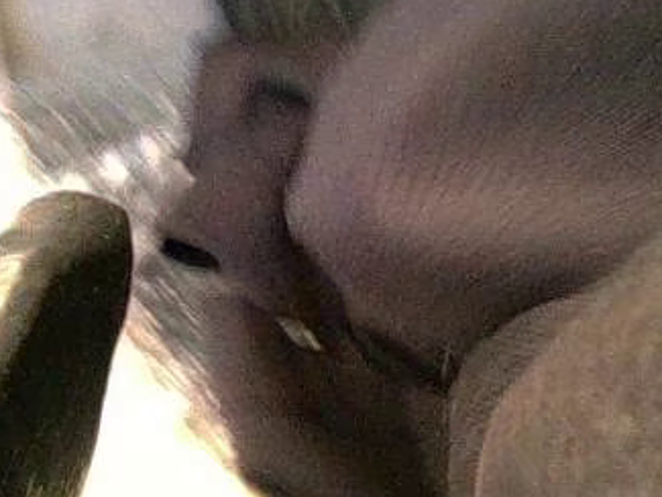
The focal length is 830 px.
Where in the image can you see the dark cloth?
(652, 275)

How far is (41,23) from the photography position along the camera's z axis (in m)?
0.218

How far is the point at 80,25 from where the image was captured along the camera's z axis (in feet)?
0.749

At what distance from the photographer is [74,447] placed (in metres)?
0.073

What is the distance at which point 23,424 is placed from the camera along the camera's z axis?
2.47 inches

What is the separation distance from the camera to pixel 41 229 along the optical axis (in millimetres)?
75

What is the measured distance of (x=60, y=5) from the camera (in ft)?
0.731

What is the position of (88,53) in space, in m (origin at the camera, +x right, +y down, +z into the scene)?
(-0.069, -0.055, 0.229)

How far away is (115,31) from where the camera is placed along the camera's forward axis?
0.784 feet

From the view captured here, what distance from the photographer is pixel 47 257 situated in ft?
0.236
